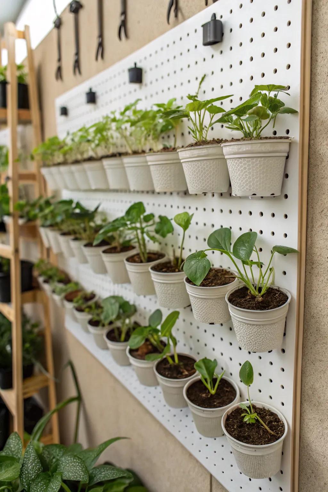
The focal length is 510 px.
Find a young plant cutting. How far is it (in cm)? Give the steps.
Position in the image: (250, 296)
Endpoints: (217, 230), (278, 347)
Apparent size = √((278 − 217)² + (347 − 230)²) = 132 px
Real size ≈ 17.7 cm
Distance = focal length × real size / apparent size = 510 × 17.7 / 132 = 68.4 cm
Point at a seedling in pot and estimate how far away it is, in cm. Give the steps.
Position in the image: (248, 382)
Endpoints: (244, 362), (270, 433)
Apparent size = √((270 − 244)² + (433 − 362)²) = 76 px
Real size ≈ 10.6 cm
Distance = focal length × real size / apparent size = 510 × 10.6 / 76 = 71.1 cm
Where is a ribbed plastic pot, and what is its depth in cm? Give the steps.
Position in the image: (257, 453)
Endpoints: (243, 402), (266, 477)
Apparent size = √((266 − 243)² + (477 − 402)²) = 78 px
Real size ≈ 10.7 cm
Distance = focal length × real size / apparent size = 510 × 10.7 / 78 = 70.0 cm
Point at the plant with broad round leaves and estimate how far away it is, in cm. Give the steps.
Position in the image: (239, 253)
Endpoints: (189, 256), (297, 252)
Apparent size = √((297 − 189)² + (256 − 252)²) = 108 px
Real size ≈ 14.8 cm
Distance = focal length × real size / apparent size = 510 × 14.8 / 108 = 69.9 cm
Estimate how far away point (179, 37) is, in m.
0.860
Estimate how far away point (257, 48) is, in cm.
71.1
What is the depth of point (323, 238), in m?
0.668
